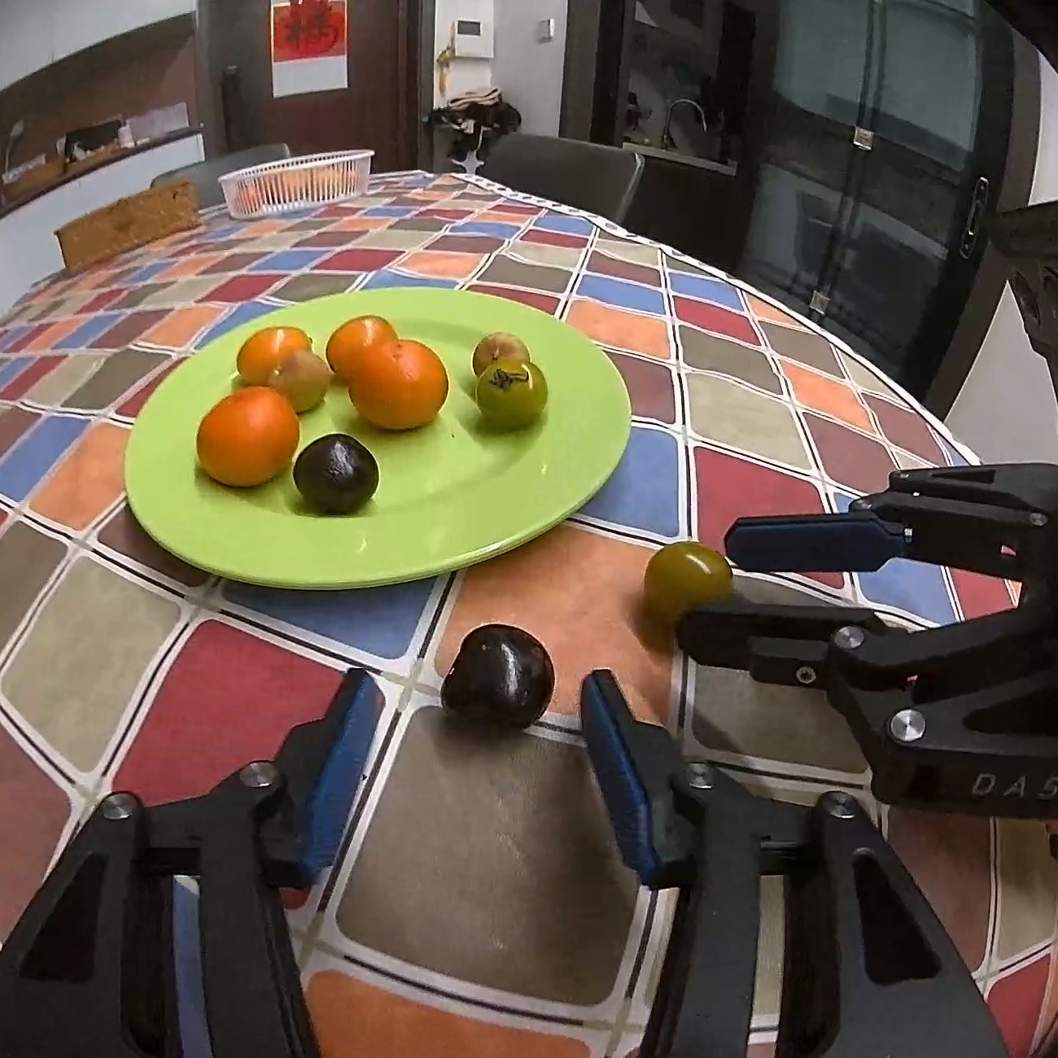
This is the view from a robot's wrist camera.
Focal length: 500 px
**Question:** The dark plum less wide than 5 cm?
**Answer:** Yep

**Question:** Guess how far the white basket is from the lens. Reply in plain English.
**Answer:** Looks like 56.6 cm.

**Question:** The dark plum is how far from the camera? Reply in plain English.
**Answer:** It's 11.5 cm away.

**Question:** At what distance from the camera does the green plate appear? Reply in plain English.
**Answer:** Approximately 16.4 cm.

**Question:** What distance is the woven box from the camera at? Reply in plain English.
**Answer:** 52.6 cm from the camera.

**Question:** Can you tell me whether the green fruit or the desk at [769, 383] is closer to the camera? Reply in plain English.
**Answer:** Closer: the green fruit

